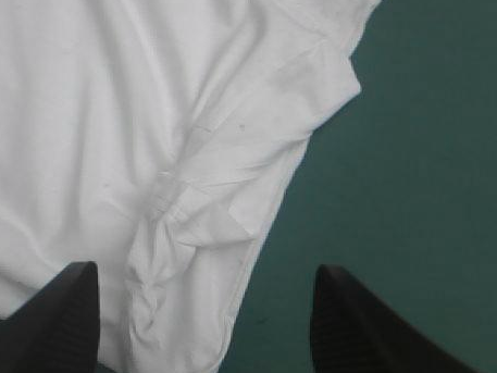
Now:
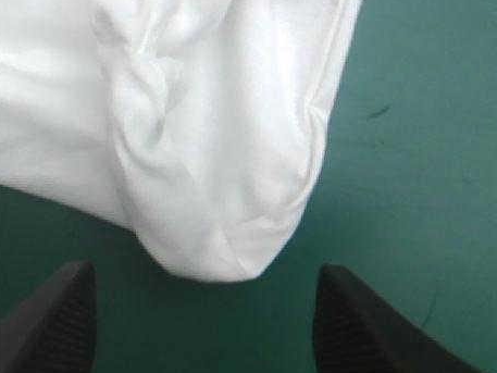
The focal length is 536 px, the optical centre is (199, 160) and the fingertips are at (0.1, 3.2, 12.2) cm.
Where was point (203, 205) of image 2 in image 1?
[165, 364]
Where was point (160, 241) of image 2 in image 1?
out of view
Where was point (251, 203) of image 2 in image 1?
[189, 366]
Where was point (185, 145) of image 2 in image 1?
[160, 331]
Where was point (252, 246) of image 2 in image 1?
out of view
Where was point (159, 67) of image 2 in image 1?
[154, 294]
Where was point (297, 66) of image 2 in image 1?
[220, 293]
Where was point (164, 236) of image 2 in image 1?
out of view
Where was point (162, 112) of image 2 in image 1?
[152, 314]
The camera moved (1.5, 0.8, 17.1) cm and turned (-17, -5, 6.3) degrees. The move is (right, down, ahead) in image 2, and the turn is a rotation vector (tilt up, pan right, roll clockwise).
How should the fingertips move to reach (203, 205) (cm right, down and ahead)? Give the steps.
In image 1: (165, 364)
Lens distortion: small
Without the rotation = (165, 364) rotated by (17, 5, -6.3) degrees = (225, 196)
Disparity in x = 225 - 203 = 22 px
Pixels from centre = 225 - 199 = 26 px
Depth = (focal length * move right - pixels from centre * move ahead) / disparity = (536 * 1.5 - 26 * 17.1) / 22 = (804 - 444.6) / 22 = 359.4 / 22 = 16.3 cm
Right of the camera = (x - centre x) * depth / focal length = (203 - 199) * 16.3 / 536 = 0.1 cm
Down from the camera = (y - centre y) * depth / focal length = (205 - 160) * 16.3 / 536 = 1.4 cm
From the fingertips = (right, down, depth) - fingertips = (0.1, 1.4, 16.3) - (0.1, 3.2, 12.2) = (0.0, -1.8, 4.1) cm
Between the fingers? no
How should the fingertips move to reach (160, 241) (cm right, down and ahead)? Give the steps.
In image 1: out of view, so can't triangulate
Depth ≈ 15.5 cm
Right of the camera = (x - centre x) * depth / focal length = (160 - 199) * 15.5 / 536 = -1.1 cm
Down from the camera = (y - centre y) * depth / focal length = (241 - 160) * 15.5 / 536 = 2.3 cm
From the fingertips = (right, down, depth) - fingertips = (-1.1, 2.3, 15.5) - (0.1, 3.2, 12.2) = (-1.2, -0.9, 3.3) cm
Between the fingers? no
